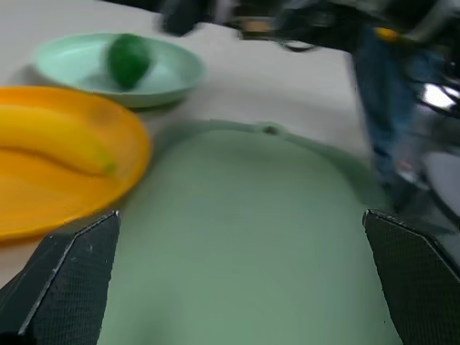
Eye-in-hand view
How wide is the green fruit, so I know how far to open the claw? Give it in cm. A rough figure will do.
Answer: 5 cm.
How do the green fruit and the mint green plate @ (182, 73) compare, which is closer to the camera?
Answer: The green fruit.
